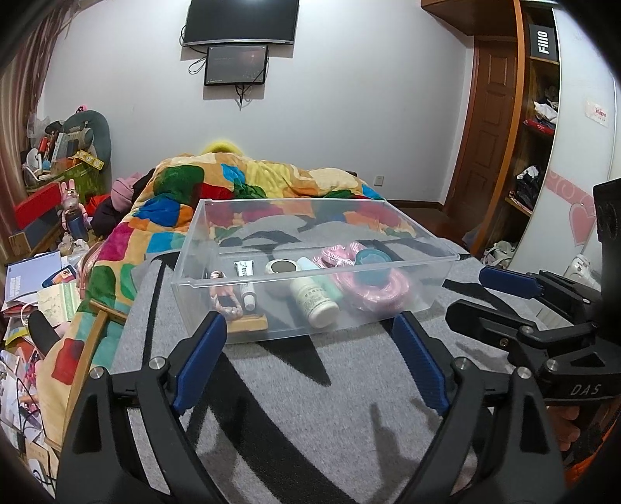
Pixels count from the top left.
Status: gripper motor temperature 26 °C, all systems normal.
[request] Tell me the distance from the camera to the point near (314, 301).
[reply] 181 mm
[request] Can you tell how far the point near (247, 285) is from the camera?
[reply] 153 mm
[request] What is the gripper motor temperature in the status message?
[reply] The gripper motor temperature is 26 °C.
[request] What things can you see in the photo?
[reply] A clear plastic bin holding small items, a colourful quilt, a wall-mounted screen, shelves, a wooden door and gripper jaws
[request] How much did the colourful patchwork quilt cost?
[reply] I can't tell what the quilt cost from a photo.
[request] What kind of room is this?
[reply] A cluttered bedroom
